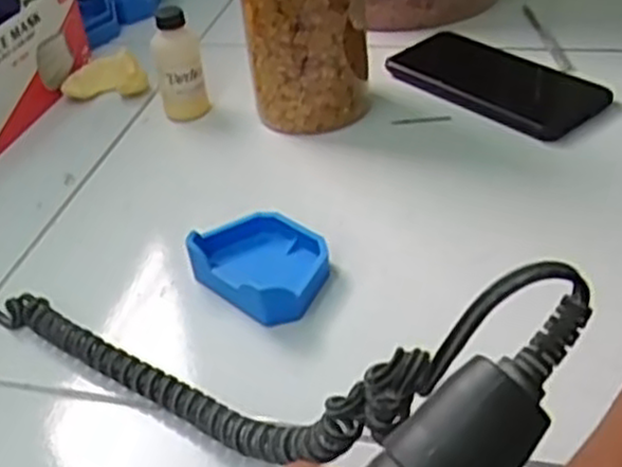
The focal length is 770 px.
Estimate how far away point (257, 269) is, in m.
0.425
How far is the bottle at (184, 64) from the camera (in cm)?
59.5
